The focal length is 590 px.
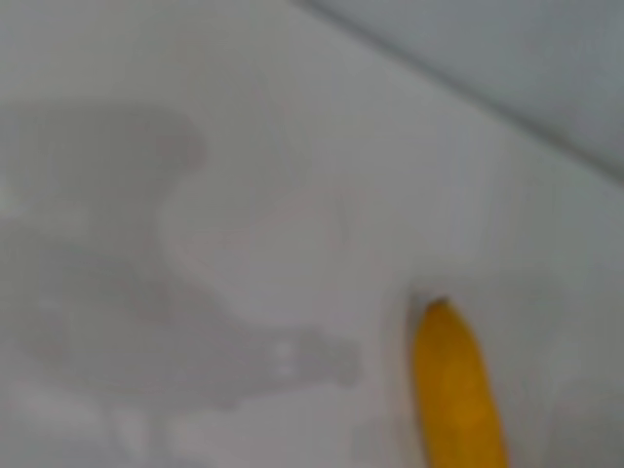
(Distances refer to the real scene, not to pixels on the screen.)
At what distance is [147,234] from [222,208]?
43 millimetres

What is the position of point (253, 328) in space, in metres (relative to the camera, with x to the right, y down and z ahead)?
(-0.027, 0.048, 0.312)

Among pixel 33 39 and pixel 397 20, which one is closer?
pixel 33 39

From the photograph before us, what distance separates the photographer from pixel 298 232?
13.26 inches

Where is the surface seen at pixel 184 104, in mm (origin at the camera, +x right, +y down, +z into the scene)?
(-65, -71, 321)

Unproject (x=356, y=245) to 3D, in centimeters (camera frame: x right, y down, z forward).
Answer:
(3.0, 0.5, 35.4)

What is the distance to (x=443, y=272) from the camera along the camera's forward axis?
0.385 m

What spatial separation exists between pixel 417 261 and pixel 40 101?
0.231 m

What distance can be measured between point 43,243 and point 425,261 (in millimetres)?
223

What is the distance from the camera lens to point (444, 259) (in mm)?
387

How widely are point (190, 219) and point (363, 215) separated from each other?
0.356 ft

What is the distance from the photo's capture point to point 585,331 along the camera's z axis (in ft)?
1.477

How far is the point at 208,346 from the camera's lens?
0.299 metres

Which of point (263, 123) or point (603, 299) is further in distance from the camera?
point (603, 299)

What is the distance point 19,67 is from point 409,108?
236 millimetres

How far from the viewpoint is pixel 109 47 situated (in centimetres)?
30.8

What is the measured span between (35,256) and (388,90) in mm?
241

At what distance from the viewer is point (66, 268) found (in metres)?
0.275

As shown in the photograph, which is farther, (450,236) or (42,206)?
(450,236)

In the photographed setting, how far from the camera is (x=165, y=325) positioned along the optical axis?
0.291 m

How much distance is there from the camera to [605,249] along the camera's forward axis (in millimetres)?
483
